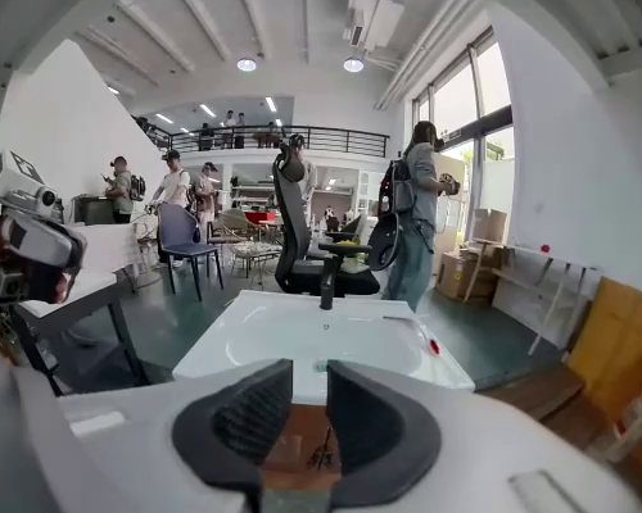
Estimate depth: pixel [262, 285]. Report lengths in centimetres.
197.7 centimetres
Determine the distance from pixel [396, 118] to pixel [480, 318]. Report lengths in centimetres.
621.9 centimetres
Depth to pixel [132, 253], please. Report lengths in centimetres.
132.3 centimetres
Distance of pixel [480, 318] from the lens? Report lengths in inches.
63.7 inches
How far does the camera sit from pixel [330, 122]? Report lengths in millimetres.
5678 millimetres
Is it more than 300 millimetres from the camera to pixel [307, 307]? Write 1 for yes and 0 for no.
1
